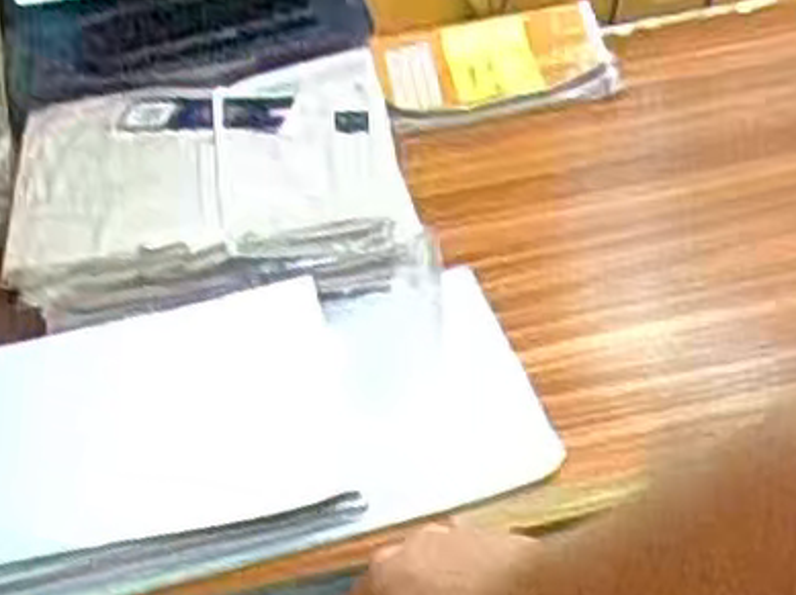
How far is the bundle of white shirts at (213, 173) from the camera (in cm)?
98.7
